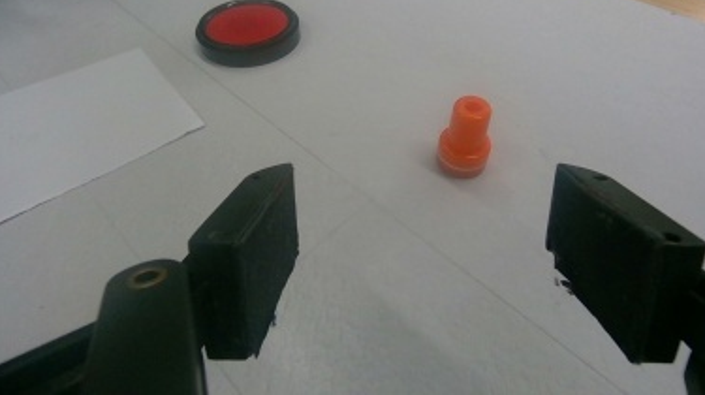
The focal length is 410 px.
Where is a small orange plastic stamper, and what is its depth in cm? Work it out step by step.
Position in the image: (465, 136)
Edge pixels: (464, 96), (464, 177)
Span in pixels = 177 − 96 = 81 px
Actual span ≈ 4.0 cm
Depth = focal length × actual span / span in pixels = 410 × 4.0 / 81 = 20.2 cm
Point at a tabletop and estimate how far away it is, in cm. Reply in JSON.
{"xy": [572, 57], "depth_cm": 28.1}
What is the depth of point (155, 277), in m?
0.066
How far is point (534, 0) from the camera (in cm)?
33.2
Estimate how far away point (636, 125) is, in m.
0.237
